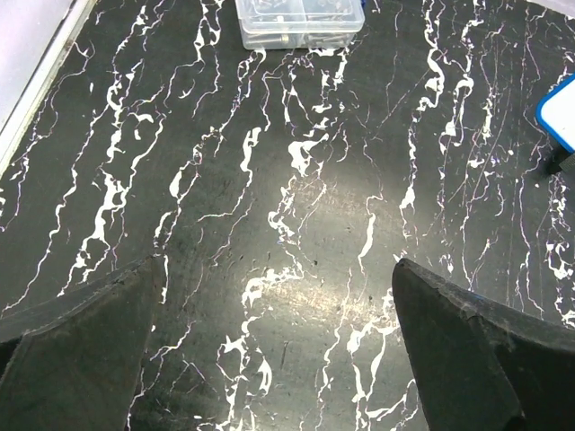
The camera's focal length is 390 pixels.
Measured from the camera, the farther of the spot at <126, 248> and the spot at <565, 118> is the spot at <565, 118>.
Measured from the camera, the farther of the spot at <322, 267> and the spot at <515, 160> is the spot at <515, 160>.
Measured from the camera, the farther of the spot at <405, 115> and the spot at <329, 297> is the spot at <405, 115>.
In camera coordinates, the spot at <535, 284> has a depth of 16.4 in.
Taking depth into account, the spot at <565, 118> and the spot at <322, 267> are 13.1 in apart.
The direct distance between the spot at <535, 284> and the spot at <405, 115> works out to 9.1 in.
